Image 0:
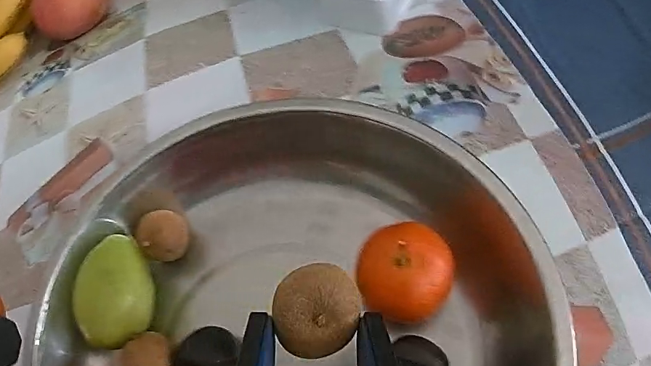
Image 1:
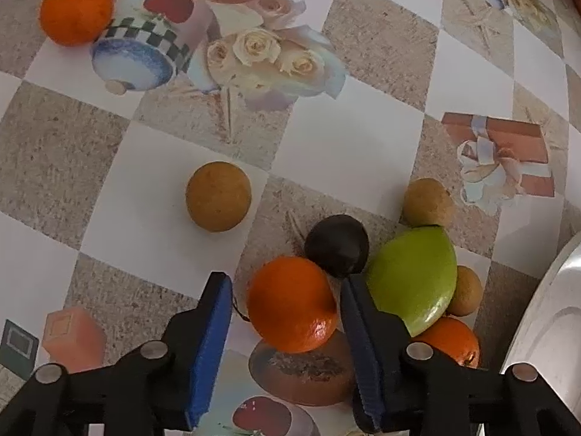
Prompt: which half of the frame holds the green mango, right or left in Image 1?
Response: right

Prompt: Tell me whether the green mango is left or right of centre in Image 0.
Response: left

